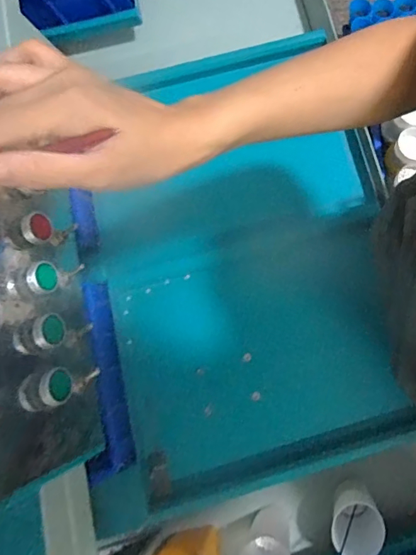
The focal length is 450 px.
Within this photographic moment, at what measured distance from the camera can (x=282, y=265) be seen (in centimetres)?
66.9

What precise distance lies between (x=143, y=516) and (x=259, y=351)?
23.9 cm

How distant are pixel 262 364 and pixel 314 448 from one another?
128 millimetres

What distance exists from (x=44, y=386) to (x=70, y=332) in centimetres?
6.1

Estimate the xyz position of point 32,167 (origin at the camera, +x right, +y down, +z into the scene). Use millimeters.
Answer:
(-88, -63, 265)

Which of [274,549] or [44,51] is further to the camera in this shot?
[274,549]

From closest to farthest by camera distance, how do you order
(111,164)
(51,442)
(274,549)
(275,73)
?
(111,164)
(275,73)
(51,442)
(274,549)

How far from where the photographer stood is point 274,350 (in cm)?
67.8

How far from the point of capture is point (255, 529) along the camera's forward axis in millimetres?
703

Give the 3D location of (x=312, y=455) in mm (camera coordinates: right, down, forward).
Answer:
(149, 225, 638)

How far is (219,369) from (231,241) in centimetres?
18.0

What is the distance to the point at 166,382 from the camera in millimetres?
699

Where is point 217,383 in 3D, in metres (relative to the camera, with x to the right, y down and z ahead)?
(0.026, 0.136, 0.686)

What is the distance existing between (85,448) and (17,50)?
323 millimetres

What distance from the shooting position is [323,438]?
2.103 ft

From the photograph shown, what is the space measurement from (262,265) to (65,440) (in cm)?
33.7

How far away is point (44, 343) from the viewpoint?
427mm

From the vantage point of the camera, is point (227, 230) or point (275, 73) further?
point (227, 230)

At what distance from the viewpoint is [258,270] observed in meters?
0.680

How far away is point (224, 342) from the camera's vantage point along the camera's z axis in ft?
2.270

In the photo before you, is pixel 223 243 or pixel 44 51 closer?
pixel 44 51

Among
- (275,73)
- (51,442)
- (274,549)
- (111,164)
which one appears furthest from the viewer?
(274,549)

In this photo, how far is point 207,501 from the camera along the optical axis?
0.670 meters
